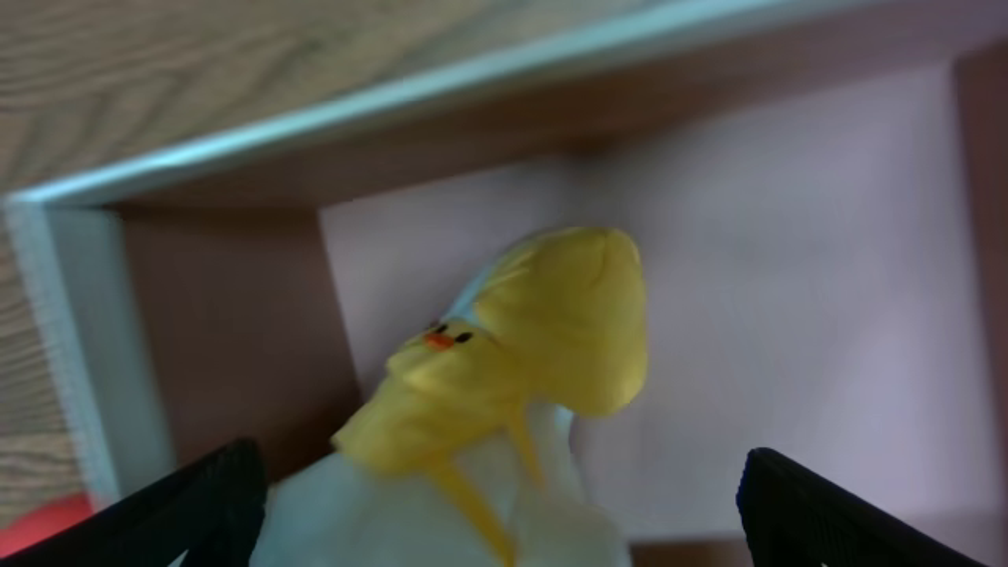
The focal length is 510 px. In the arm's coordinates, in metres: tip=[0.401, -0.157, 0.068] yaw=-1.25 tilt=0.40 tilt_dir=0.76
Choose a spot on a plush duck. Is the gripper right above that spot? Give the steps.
Plush duck: pixel (446, 489)
Spot straight below the gripper: (512, 440)
Error right in the picture ≈ -0.012 m
Error up in the picture ≈ -0.007 m
Picture right, in the arm's axes = (cos(yaw), sin(yaw)) = (cos(-1.25), sin(-1.25)) = (0.315, -0.949)
Picture up, in the arm's axes = (-sin(yaw), cos(yaw)) = (0.949, 0.315)
Move = error right × picture right + error up × picture up = -0.012 × (0.315, -0.949) + (-0.007) × (0.949, 0.315) = (-0.010, 0.009) m
Target = tip + move = (0.401, -0.157) + (-0.010, 0.009) = (0.391, -0.148) m
Distance to move = √((-0.010)² + 0.009²) = 0.013 m
Lined up (within 0.02 m)? 0.013 < 0.02, so yes
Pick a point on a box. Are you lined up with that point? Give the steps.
Box: pixel (764, 131)
Spot straight below the gripper: (512, 440)
Error right in the picture ≈ 0.062 m
Error up in the picture ≈ 0.073 m
Picture right, in the arm's axes = (cos(yaw), sin(yaw)) = (cos(-1.25), sin(-1.25)) = (0.315, -0.949)
Picture up, in the arm's axes = (-sin(yaw), cos(yaw)) = (0.949, 0.315)
Move = error right × picture right + error up × picture up = 0.062 × (0.315, -0.949) + 0.073 × (0.949, 0.315) = (0.089, -0.036) m
Target = tip + move = (0.401, -0.157) + (0.089, -0.036) = (0.490, -0.193) m
Distance to move = √(0.089² + (-0.036)²) = 0.096 m
Lined up (within 0.02 m)? 0.096 ≥ 0.02, so no
